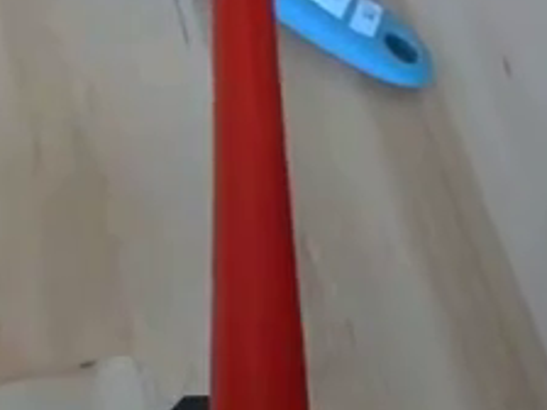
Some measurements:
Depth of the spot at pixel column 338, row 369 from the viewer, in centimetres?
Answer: 22.9
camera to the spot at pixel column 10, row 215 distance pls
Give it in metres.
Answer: 0.217
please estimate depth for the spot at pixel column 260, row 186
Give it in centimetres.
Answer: 8.8
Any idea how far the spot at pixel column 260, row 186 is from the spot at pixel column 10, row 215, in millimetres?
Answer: 148
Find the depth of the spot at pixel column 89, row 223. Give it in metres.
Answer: 0.222
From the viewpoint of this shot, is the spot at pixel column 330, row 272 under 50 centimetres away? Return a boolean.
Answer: True
